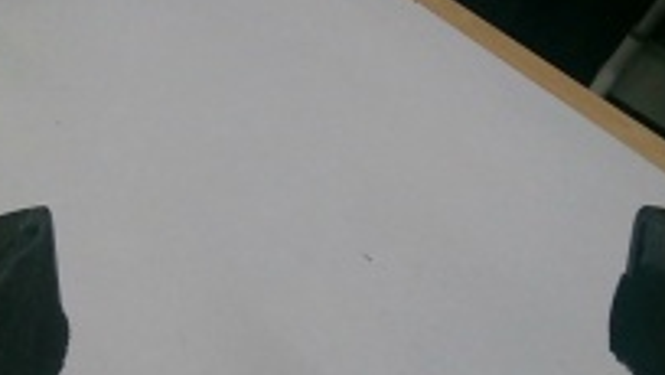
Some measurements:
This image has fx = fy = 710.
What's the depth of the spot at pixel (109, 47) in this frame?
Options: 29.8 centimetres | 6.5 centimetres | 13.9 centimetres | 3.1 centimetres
29.8 centimetres
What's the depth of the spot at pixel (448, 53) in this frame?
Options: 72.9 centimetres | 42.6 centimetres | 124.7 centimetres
42.6 centimetres
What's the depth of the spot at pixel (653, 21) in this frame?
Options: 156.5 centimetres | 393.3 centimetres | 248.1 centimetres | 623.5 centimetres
156.5 centimetres
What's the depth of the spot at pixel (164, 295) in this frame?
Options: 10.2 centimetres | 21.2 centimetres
21.2 centimetres
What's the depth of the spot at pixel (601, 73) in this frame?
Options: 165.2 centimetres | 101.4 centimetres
165.2 centimetres
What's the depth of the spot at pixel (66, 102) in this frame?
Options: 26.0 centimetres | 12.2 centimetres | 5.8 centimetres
26.0 centimetres
